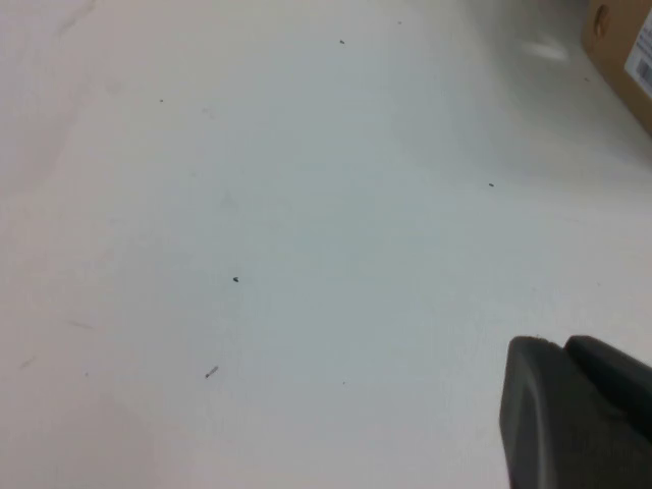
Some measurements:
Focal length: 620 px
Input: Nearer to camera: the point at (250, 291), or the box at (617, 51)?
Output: the point at (250, 291)
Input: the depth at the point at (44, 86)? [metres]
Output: 0.38 m
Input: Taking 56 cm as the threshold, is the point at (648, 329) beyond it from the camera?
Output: no
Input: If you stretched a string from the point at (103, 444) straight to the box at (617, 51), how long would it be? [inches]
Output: 18 in
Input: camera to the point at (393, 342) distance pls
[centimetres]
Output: 27 cm
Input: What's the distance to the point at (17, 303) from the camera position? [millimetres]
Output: 266 mm
